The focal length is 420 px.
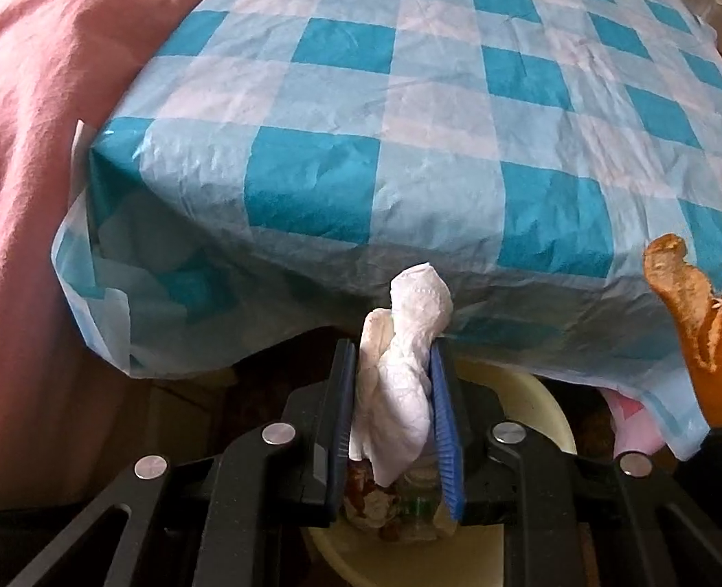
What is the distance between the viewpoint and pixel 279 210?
0.588 feet

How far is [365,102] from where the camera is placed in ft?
0.64

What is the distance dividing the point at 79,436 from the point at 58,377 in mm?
40

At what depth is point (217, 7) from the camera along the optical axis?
22.9 centimetres

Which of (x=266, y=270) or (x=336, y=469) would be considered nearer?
(x=336, y=469)

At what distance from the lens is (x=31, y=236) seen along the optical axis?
149 mm

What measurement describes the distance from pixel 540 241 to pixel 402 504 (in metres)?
0.38

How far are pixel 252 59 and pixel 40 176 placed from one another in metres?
0.13

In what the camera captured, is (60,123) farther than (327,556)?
No

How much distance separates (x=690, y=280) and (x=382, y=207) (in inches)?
4.79

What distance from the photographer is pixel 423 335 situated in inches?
4.57

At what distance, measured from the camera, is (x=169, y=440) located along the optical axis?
12.28 inches

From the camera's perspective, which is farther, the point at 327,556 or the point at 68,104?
the point at 327,556

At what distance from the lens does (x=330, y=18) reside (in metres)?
0.23

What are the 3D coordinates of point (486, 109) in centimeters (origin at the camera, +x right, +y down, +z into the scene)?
(6.6, -9.6, 20.2)

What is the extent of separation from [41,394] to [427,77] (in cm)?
25.7

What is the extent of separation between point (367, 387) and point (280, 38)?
0.21 metres

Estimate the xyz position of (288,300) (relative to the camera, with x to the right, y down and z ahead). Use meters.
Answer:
(-0.048, 0.005, 0.282)

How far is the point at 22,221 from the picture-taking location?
14.7 cm

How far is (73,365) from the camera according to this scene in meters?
0.18

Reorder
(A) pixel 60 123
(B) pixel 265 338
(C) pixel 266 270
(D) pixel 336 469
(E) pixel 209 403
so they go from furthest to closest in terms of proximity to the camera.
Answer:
(E) pixel 209 403 > (B) pixel 265 338 > (C) pixel 266 270 > (A) pixel 60 123 > (D) pixel 336 469

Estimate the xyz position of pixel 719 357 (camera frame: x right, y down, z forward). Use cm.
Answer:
(8.6, 1.9, 7.5)

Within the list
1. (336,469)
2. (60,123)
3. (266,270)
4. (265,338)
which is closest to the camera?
(336,469)
